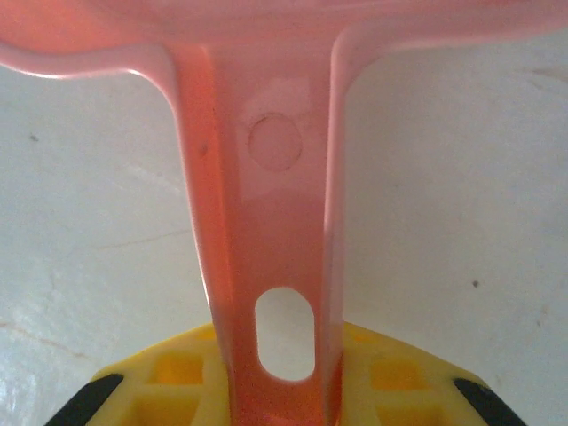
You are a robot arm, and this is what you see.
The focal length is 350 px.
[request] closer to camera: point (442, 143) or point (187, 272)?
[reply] Point (442, 143).
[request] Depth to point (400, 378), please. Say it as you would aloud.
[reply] Seven centimetres.
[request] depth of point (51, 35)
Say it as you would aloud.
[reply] Nine centimetres.
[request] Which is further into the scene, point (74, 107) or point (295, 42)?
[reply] Point (74, 107).
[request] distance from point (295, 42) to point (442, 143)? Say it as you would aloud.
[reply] Four centimetres.
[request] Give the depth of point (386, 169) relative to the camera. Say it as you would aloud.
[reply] Nine centimetres.
